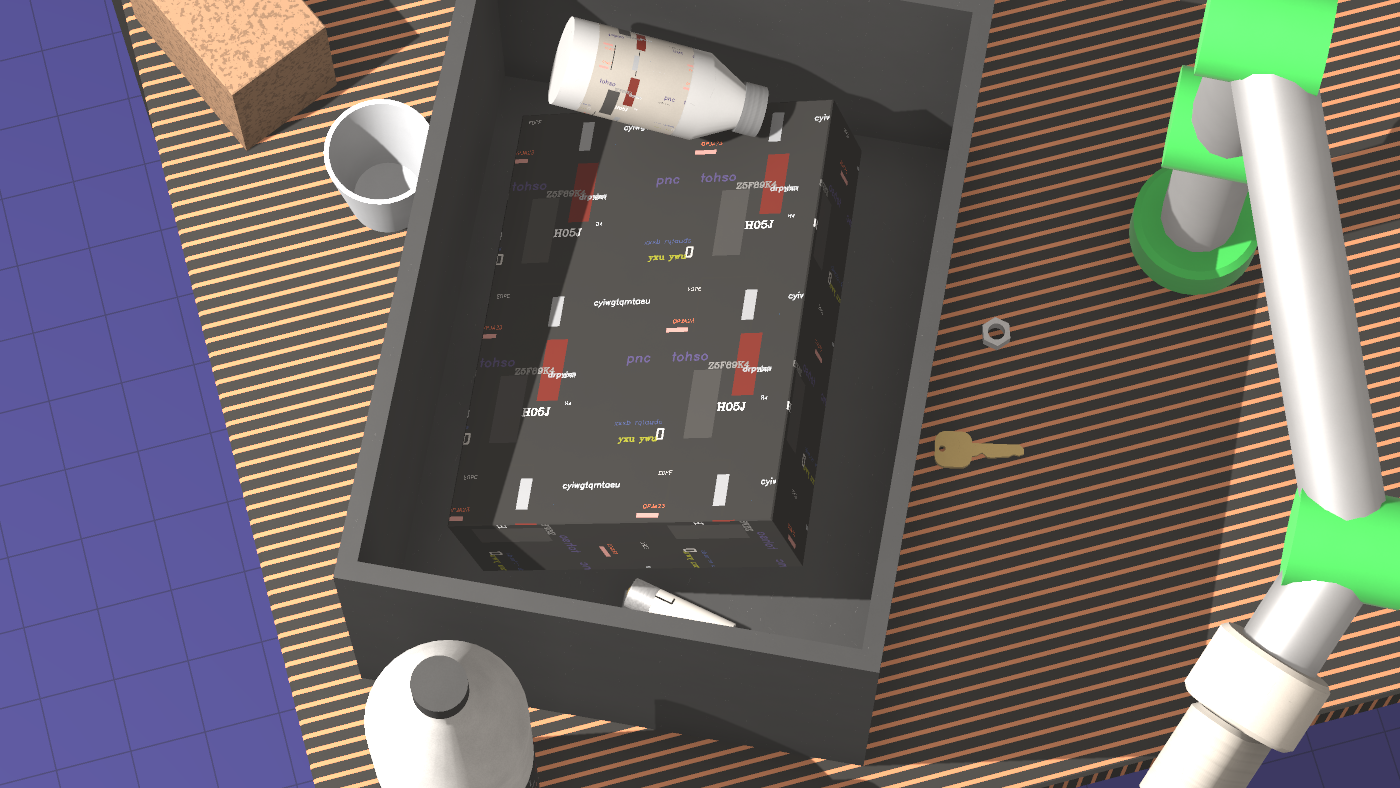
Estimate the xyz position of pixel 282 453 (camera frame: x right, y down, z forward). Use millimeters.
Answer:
(-250, 36, 2641)

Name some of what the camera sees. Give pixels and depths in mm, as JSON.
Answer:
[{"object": "bottle", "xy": [651, 83], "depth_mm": 2523}, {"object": "nut", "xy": [1000, 326], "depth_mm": 2662}]

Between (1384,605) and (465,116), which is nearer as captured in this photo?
(1384,605)

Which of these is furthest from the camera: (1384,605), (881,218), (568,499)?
(881,218)

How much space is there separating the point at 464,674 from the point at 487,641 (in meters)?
0.183

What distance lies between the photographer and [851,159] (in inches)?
102.16

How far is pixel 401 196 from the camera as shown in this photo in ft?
8.565

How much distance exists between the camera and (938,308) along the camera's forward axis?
2438mm

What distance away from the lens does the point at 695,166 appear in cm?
257.4

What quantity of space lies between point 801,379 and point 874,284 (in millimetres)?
190

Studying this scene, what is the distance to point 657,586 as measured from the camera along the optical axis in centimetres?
261.3

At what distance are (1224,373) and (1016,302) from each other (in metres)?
0.132

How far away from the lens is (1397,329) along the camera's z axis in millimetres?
2667

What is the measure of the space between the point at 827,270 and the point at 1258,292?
29.4 cm

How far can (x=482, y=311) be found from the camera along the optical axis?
8.746 feet

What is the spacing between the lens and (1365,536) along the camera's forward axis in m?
2.320

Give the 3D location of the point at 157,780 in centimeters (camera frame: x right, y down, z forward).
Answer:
(-42.3, 30.1, 344.0)

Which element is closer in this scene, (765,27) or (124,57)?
(765,27)
